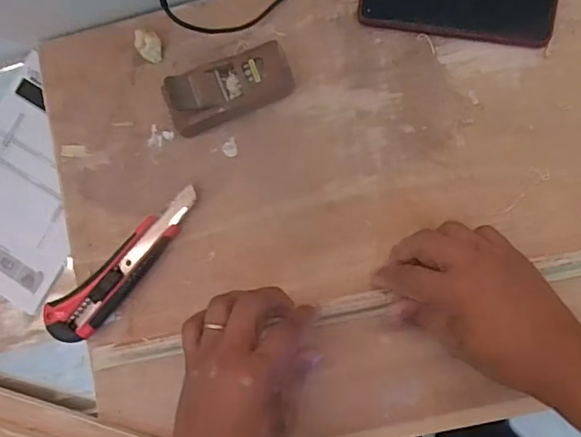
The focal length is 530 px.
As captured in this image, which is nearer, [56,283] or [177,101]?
[177,101]

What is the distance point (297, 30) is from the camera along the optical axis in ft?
1.52

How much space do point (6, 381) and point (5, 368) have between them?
12 millimetres

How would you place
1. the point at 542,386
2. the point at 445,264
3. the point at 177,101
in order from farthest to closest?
the point at 177,101 > the point at 445,264 > the point at 542,386

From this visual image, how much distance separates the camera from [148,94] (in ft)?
1.55

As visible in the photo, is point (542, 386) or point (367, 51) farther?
point (367, 51)

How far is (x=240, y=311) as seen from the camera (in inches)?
15.00

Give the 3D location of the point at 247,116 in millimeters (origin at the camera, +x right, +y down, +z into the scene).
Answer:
(-38, -89, 465)

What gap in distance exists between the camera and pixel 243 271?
1.487 feet

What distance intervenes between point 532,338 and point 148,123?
35.0 centimetres

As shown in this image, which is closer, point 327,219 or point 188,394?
point 188,394

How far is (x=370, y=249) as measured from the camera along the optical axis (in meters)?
0.44

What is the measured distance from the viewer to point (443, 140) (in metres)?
0.45

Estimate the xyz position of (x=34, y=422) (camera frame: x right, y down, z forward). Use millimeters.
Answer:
(-220, 176, 459)

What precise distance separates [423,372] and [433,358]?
0.01m

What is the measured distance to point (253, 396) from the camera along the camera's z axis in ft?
1.13

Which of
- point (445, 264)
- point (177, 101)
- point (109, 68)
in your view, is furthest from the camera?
point (109, 68)

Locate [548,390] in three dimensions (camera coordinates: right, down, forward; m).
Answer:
(0.156, 0.104, 0.322)

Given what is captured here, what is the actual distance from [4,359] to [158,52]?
1.018ft

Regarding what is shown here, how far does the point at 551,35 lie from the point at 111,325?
441 mm

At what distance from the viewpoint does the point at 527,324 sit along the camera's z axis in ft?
1.10

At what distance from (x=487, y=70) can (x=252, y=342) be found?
29.2 centimetres

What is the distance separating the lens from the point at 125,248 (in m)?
0.45
